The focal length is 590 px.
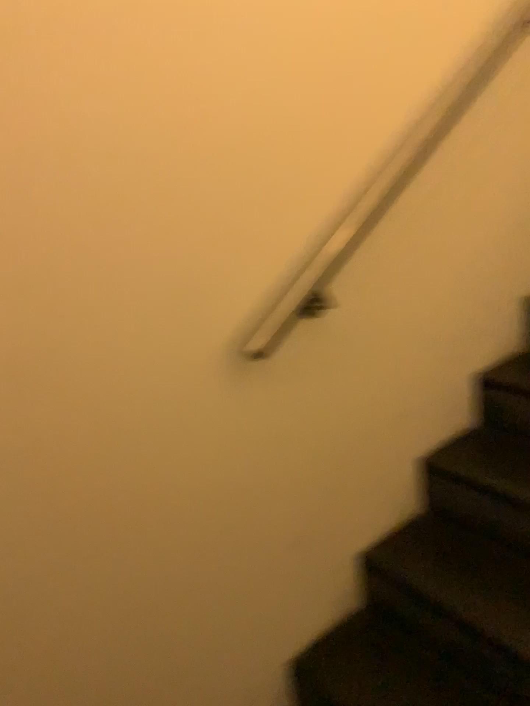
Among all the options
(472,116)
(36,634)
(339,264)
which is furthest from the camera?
(472,116)

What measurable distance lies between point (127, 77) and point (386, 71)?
648mm

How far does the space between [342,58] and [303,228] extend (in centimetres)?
37

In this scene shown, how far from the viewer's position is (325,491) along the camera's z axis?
1453 millimetres

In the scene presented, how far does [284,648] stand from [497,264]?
4.08 ft

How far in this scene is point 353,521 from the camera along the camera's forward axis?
154 cm

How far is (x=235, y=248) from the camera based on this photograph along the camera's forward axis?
1154 millimetres

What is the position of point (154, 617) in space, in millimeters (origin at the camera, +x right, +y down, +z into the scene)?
(-222, 554, 1192)

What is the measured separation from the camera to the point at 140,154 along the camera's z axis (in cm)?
100

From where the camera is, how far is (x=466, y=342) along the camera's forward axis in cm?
175

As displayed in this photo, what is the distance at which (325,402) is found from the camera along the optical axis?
140 centimetres

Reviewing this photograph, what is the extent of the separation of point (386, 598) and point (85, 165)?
1240 mm

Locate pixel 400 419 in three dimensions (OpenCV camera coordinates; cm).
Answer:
(37, 20, 160)

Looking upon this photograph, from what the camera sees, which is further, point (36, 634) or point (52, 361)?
point (36, 634)

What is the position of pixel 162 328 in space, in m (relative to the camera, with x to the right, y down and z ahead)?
(-0.19, -0.03, 1.09)

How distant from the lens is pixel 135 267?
1.03m

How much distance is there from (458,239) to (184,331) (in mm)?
900

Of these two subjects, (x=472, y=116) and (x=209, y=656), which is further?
(x=472, y=116)

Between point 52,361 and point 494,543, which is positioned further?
point 494,543

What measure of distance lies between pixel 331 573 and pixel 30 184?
1171mm

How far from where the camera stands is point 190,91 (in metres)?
1.04

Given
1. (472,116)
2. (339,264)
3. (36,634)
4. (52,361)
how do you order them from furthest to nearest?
(472,116), (339,264), (36,634), (52,361)

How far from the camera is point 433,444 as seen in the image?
1720 mm
